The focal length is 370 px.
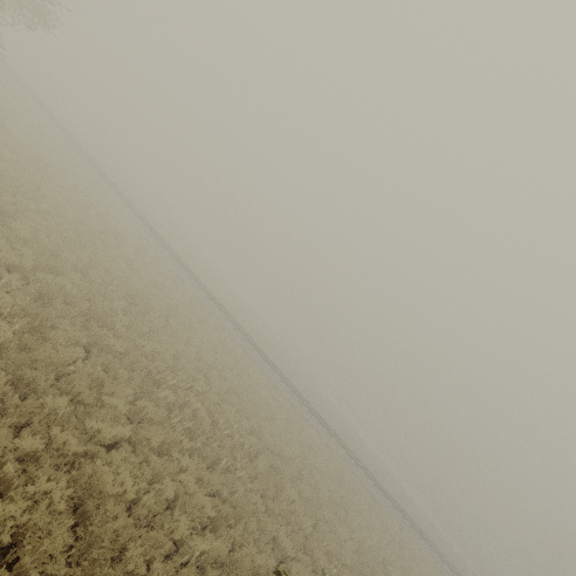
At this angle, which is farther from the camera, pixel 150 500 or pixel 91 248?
pixel 91 248

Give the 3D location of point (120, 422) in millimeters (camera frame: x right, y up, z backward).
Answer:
(-3919, -3174, -9148)

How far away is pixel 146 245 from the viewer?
27057 millimetres

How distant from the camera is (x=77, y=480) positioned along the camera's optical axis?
6.56 metres

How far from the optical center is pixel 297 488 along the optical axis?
15.0 meters

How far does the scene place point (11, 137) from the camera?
64.6 ft

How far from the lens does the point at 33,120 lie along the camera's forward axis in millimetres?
26190

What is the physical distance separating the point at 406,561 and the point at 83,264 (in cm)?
2260

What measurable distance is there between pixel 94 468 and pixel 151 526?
6.40 feet

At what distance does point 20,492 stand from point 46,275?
686 cm

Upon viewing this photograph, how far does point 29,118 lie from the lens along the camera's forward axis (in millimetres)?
25414

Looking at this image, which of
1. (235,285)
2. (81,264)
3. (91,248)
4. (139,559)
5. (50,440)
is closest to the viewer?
(139,559)

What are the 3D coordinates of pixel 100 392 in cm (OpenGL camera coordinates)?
(-439, -249, -921)

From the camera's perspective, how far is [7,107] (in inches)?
923

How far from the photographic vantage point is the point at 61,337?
966cm

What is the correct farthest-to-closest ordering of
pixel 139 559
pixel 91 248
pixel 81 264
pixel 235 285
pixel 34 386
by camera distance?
pixel 235 285 > pixel 91 248 > pixel 81 264 > pixel 34 386 > pixel 139 559

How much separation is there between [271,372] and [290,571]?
61.5 feet

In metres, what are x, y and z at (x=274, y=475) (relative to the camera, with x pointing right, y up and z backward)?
(-0.47, -7.26, -14.46)

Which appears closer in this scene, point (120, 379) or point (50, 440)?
point (50, 440)

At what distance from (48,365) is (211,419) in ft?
21.2

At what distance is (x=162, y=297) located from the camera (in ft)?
63.2
